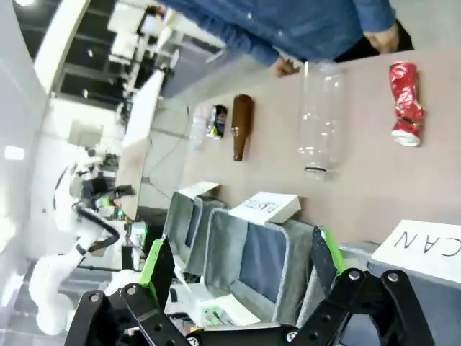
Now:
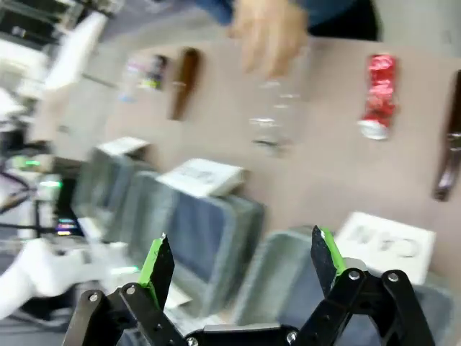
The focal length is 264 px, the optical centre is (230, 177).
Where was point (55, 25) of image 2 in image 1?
[123, 85]
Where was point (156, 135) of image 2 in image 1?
[226, 176]
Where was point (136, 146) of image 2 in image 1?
[208, 188]
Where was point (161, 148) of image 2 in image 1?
[231, 188]
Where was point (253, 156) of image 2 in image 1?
[309, 183]
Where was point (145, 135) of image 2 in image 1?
[217, 178]
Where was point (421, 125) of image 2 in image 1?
[450, 122]
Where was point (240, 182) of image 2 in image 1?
[299, 209]
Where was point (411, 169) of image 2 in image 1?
[448, 168]
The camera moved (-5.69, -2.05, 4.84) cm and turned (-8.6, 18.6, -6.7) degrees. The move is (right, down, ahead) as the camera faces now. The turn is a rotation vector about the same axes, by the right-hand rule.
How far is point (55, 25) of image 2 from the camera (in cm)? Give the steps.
Same point in image 1: (123, 85)
Lens distortion: too large to triangulate
Depth ≈ 360.3 cm
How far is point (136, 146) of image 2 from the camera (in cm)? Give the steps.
Same point in image 1: (208, 188)
Lens distortion: too large to triangulate
Depth ≈ 69.0 cm
